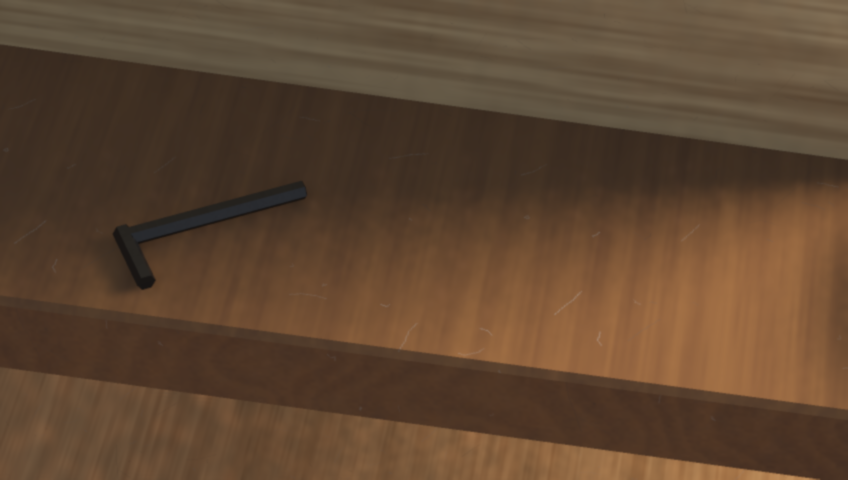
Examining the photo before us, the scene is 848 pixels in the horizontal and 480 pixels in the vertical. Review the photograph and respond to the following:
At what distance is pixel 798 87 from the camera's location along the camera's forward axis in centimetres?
79.7

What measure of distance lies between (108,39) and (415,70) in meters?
0.10

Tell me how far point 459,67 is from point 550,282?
0.08 m

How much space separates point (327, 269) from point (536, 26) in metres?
0.10

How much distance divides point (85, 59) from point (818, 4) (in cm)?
22.4

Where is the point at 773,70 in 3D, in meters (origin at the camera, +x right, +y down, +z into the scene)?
(0.101, -0.049, 0.794)

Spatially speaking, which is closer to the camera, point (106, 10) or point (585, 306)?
point (585, 306)

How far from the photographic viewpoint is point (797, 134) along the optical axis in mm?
810

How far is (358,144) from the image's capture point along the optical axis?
813 mm

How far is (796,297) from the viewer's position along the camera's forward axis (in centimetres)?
77.2

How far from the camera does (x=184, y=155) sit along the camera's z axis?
2.649 ft

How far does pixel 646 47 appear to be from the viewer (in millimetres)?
797

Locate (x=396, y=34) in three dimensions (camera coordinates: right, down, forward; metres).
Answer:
(-0.008, -0.061, 0.810)

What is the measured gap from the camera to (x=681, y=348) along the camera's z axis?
2.485ft

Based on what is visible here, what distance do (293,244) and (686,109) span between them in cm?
12.5

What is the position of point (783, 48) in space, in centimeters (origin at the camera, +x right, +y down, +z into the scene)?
(10.4, -5.5, 78.8)

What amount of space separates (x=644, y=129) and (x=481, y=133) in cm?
4.9

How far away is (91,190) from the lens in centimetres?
79.6

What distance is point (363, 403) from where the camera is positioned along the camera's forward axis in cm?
77.0

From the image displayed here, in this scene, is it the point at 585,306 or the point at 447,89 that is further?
the point at 447,89
